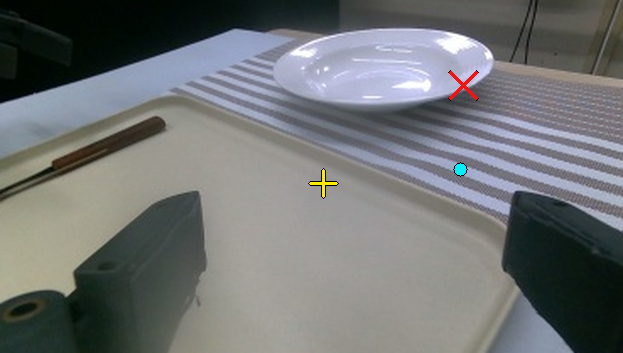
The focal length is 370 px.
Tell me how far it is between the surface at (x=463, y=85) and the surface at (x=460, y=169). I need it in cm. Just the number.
8.2

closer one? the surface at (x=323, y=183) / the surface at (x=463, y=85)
surface at (x=323, y=183)

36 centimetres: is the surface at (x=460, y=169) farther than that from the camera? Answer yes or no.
No

